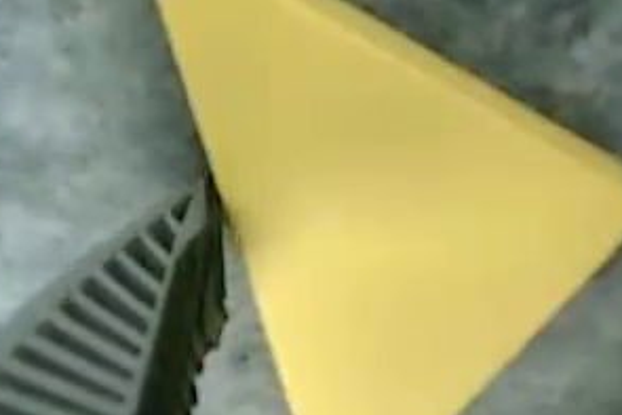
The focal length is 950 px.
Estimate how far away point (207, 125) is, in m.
0.108
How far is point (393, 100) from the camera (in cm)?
10.8
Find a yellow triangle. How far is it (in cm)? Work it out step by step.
Location: (416, 218)
Edges: (231, 217), (540, 116)
Size in pixels = sqrt((540 - 231)^2 + (217 - 116)^2) = 325 px
Physical size: about 3.8 cm
Depth = focal length * physical size / size in pixels = 950 * 3.8 / 325 = 11.1 cm
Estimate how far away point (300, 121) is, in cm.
10.8
